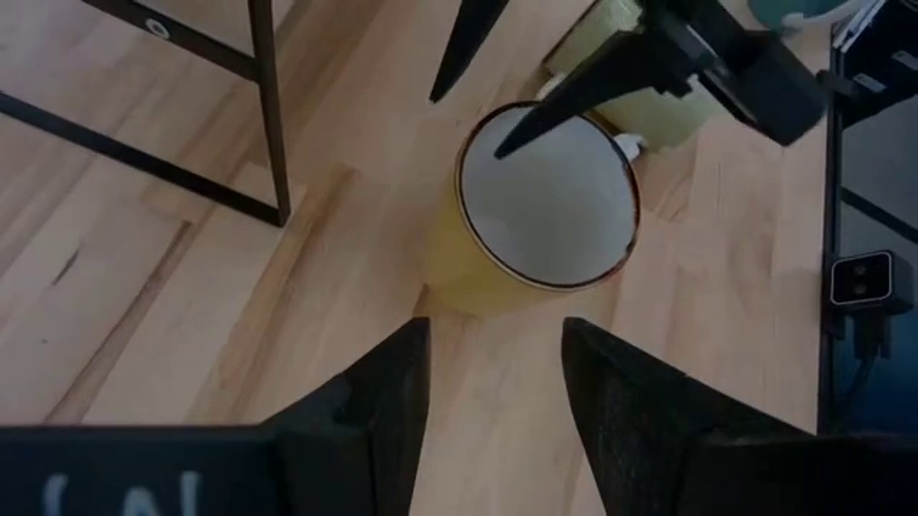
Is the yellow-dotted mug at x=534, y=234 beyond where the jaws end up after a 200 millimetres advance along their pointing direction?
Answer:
No
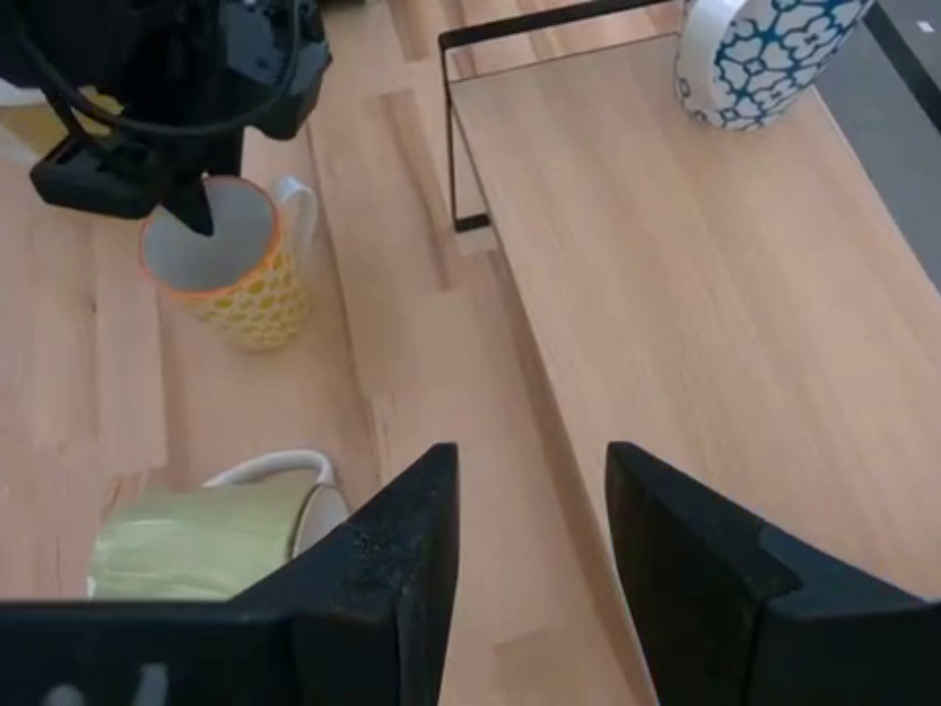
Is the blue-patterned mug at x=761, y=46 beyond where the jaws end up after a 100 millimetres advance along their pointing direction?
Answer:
Yes
